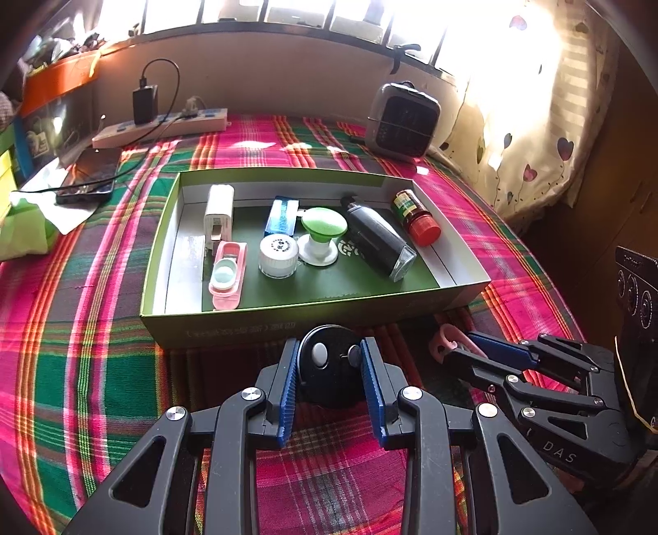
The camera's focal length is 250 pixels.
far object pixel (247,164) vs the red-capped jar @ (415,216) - pixel (247,164)
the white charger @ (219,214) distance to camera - 15.4cm
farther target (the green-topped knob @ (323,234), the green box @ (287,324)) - the green-topped knob
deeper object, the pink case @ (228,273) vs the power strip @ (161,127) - the power strip
